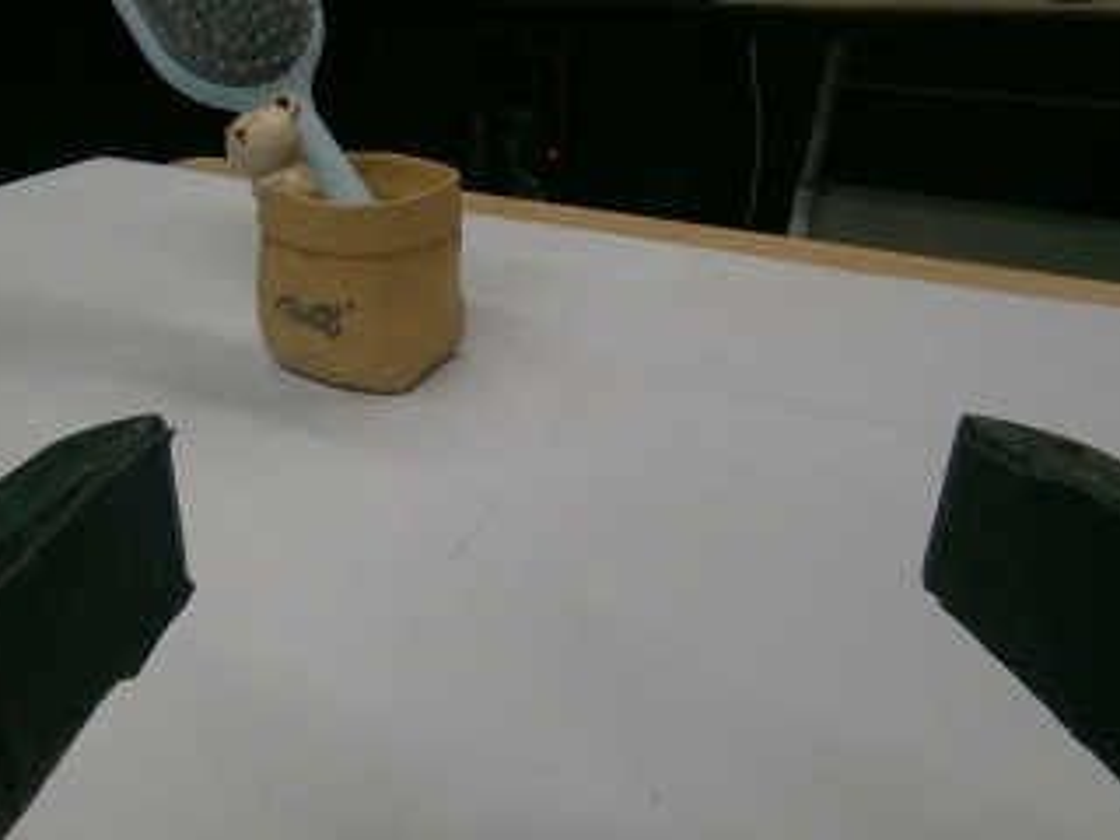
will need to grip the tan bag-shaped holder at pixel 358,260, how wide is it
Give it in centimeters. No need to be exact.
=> Approx. 8 centimeters.
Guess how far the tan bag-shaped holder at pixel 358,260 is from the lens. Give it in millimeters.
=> Approx. 271 millimeters.
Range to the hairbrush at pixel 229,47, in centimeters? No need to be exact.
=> Approx. 28 centimeters.
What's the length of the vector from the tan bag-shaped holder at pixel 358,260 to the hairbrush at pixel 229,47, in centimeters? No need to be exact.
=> Approx. 10 centimeters.
